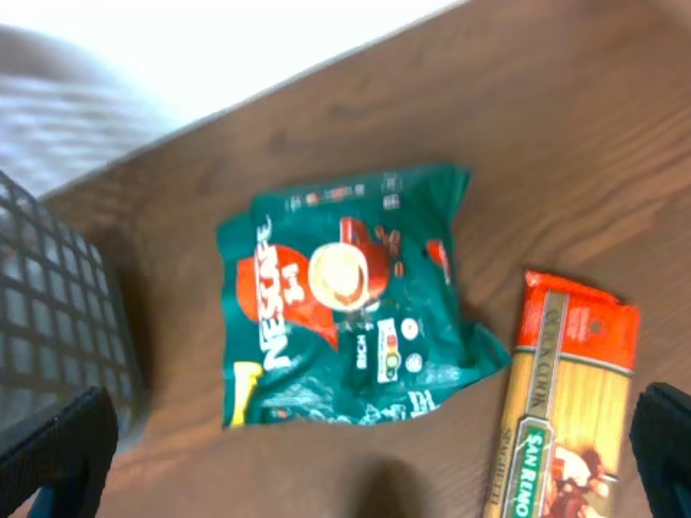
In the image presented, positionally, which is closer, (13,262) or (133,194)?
(13,262)

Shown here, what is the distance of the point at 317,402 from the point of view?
0.353 m

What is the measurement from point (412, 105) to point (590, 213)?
0.221m

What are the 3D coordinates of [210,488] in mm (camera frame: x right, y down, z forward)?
(-113, 195, 405)

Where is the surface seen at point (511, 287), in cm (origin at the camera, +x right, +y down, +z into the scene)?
(15.1, 2.5, 41.2)

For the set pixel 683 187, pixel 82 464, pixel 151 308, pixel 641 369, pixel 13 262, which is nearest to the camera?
pixel 82 464

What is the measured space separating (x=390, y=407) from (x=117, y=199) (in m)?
0.399

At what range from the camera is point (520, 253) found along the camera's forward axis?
42.2cm

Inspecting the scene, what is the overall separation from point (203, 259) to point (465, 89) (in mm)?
336

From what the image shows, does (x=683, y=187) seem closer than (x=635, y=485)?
No

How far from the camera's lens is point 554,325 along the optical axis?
367 millimetres

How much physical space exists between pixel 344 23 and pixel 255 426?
1.425ft

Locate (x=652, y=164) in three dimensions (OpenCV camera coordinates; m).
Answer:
(0.296, -0.091, 0.426)

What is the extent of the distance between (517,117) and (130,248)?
1.433 ft

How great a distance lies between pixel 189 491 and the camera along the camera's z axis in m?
0.408

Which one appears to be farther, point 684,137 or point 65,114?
point 65,114

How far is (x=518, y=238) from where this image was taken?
42.9 centimetres

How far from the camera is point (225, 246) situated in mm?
455

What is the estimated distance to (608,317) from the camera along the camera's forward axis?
0.357 metres

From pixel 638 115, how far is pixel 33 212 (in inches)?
21.99

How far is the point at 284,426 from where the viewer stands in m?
0.411

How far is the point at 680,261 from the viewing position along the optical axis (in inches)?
15.27

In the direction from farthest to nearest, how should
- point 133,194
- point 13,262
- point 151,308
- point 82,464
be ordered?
point 133,194, point 151,308, point 13,262, point 82,464
